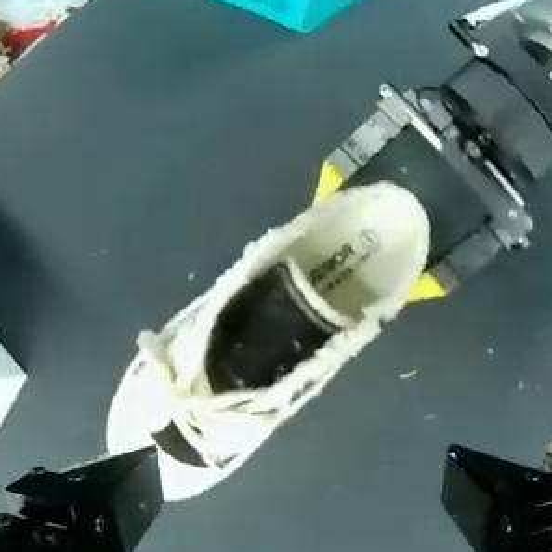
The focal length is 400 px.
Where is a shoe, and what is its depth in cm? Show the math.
Position in the image: (212, 381)
Edges: (218, 277), (322, 389)
Size in pixels = √((322 − 218)² + (389 − 277)²) = 153 px
True size ≈ 7.5 cm
Distance from the camera = focal length × true size / size in pixels = 400 × 7.5 / 153 = 19.6 cm
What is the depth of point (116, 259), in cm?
28.1
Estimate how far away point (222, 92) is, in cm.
30.2
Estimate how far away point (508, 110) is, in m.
0.163
